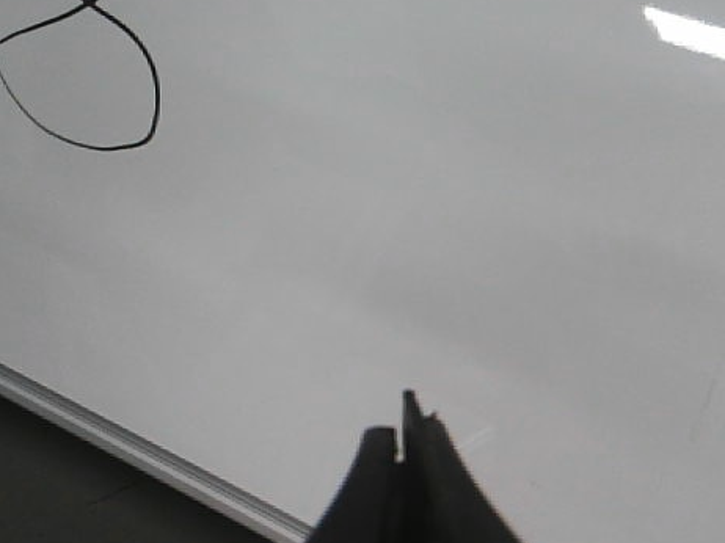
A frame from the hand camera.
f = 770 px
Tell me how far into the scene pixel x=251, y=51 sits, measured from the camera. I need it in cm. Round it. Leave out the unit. 35
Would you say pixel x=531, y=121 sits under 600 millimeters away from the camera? Yes
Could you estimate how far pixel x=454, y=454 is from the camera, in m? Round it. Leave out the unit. 0.10
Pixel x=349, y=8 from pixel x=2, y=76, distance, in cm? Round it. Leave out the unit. 20
